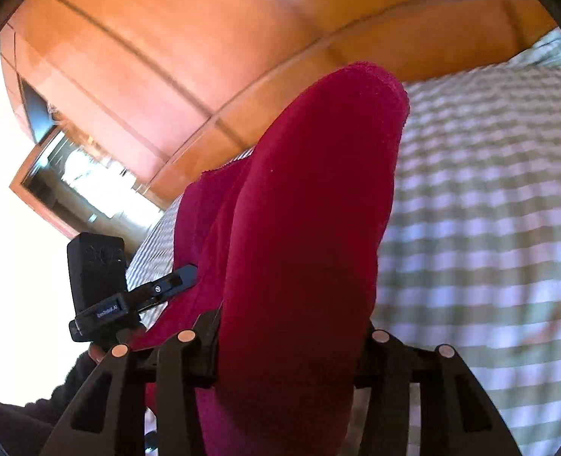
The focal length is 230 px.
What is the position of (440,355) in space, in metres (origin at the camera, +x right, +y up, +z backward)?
(0.058, -0.045, -0.060)

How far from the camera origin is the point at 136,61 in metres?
0.440

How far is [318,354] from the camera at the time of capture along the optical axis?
0.070 metres

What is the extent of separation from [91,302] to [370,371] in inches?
8.65

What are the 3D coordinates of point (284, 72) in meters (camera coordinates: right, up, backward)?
(0.008, 0.330, -0.413)

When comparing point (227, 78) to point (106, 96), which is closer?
point (227, 78)

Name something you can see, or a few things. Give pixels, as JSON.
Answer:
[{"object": "checked sheet", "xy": [489, 209]}]

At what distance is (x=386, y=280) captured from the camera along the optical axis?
189mm

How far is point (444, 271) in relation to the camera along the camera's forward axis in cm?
15.4

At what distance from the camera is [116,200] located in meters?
2.673

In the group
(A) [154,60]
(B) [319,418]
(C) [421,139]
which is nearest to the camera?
(B) [319,418]

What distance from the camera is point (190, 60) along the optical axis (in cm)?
42.3

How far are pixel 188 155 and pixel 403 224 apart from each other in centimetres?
76.2

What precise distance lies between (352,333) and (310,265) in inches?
1.16

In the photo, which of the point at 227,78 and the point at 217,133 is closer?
the point at 227,78

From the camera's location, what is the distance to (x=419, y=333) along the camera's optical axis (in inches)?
5.61

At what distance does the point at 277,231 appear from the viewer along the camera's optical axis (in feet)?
0.251

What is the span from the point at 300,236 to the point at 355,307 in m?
0.032
